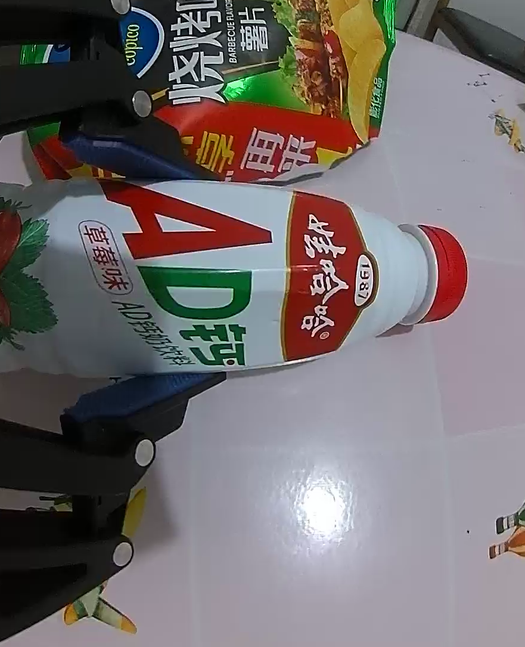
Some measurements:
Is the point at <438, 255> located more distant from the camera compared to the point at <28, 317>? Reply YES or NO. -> YES
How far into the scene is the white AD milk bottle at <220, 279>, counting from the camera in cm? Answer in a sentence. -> The distance from the camera to the white AD milk bottle at <220, 279> is 8.9 centimeters.
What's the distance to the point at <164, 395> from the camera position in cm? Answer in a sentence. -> The camera sees the point at <164, 395> at a depth of 9.5 centimeters.
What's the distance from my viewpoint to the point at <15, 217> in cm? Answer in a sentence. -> Relative to the camera, the point at <15, 217> sits at a depth of 7.8 centimeters.
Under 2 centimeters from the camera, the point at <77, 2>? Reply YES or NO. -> NO
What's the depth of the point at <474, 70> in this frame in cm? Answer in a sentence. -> The distance from the camera to the point at <474, 70> is 30.1 centimeters.
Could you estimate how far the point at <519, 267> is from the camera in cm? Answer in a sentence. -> Seen from the camera, the point at <519, 267> lies at a depth of 19.0 centimeters.
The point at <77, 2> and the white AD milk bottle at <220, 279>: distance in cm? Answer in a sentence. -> A straight line from the point at <77, 2> to the white AD milk bottle at <220, 279> would be 7.4 centimeters long.
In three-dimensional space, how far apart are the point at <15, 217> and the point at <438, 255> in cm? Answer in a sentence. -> As the crow flies, the point at <15, 217> to the point at <438, 255> is 14.2 centimeters.
